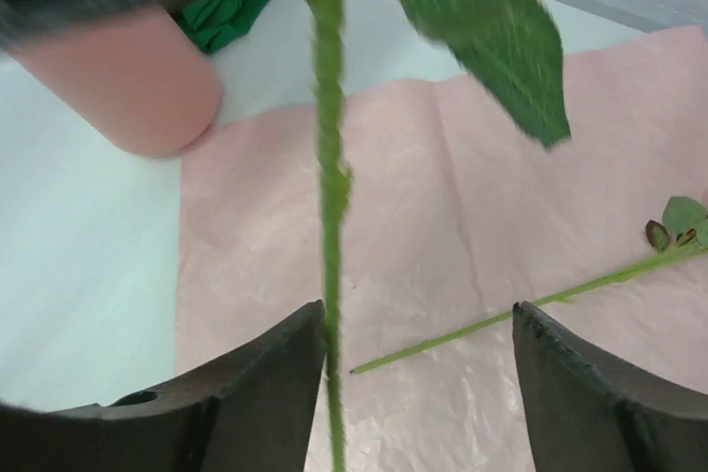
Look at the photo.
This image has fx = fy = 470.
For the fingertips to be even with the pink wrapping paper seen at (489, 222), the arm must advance 0.200m.
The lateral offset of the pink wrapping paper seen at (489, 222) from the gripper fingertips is 0.061m right.
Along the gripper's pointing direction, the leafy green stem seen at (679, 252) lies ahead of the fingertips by 0.155m.
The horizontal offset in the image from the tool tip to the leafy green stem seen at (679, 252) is 0.207m right.
